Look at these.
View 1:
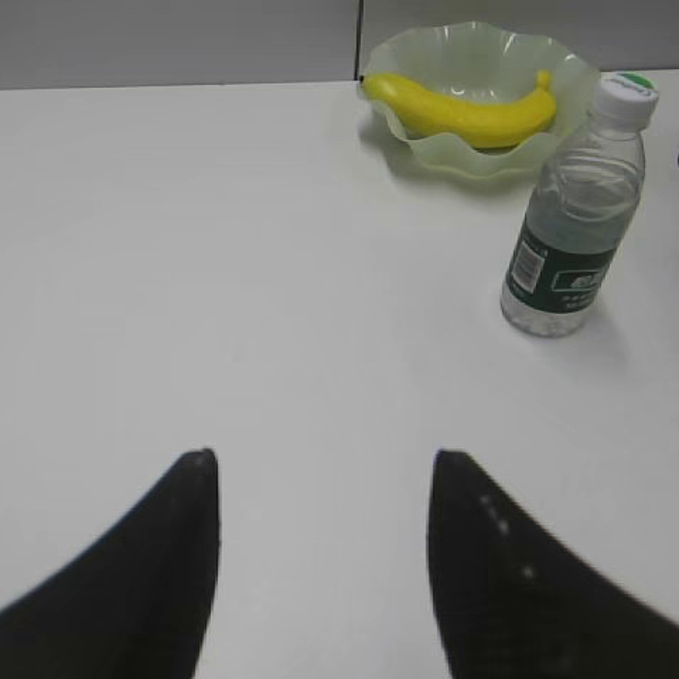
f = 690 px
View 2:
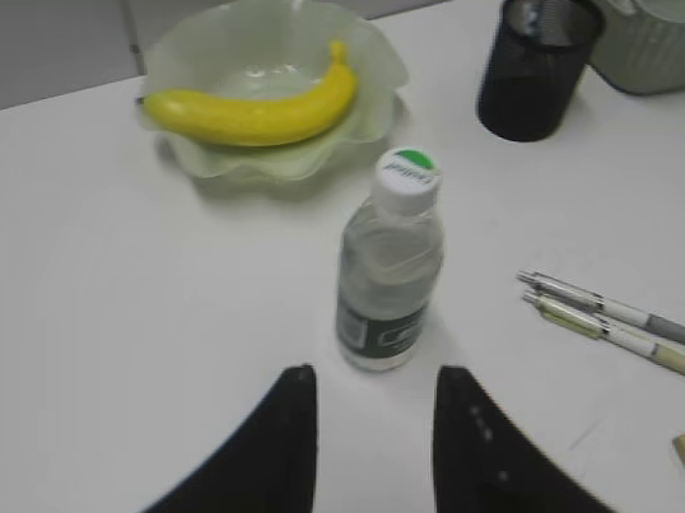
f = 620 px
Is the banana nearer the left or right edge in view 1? Right.
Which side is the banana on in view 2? Left.
